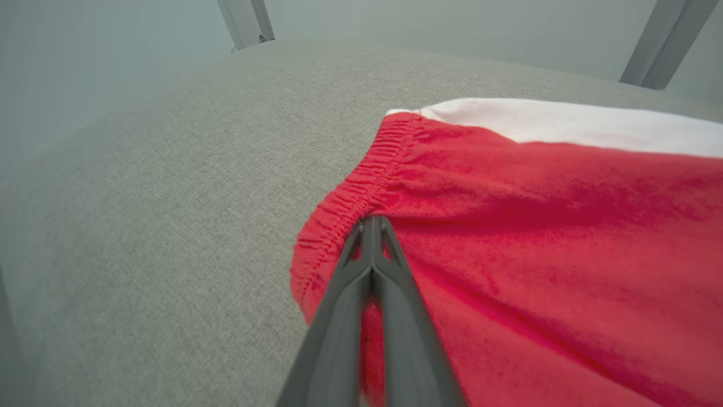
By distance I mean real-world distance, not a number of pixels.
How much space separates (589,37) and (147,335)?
0.69 metres

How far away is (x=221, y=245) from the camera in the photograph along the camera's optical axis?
17.2 centimetres

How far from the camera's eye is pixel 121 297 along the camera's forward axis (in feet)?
0.54

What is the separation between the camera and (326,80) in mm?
308

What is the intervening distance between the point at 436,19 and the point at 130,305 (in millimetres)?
694

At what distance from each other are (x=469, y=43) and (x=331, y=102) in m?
0.47

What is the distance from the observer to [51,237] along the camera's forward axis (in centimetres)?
21.5

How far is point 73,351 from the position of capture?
15.2cm

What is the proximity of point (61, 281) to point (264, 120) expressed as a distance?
0.639 ft

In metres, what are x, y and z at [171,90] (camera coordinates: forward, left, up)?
(0.373, 0.256, 0.153)

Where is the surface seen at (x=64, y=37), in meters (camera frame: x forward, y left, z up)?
(0.564, 0.645, 0.361)

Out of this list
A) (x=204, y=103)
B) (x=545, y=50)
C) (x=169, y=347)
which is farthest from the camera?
(x=545, y=50)

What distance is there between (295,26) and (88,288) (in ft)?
2.89

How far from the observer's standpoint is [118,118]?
334mm

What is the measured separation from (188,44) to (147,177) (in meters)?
0.74

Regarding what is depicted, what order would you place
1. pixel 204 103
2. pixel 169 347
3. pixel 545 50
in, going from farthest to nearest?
1. pixel 545 50
2. pixel 204 103
3. pixel 169 347

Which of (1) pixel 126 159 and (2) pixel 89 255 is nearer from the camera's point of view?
(2) pixel 89 255

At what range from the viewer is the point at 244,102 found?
0.30 metres

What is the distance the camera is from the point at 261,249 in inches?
6.47

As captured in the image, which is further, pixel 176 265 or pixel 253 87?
pixel 253 87

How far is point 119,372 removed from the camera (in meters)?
0.14

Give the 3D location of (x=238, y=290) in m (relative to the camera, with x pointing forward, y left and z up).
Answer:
(0.151, 0.066, -0.048)
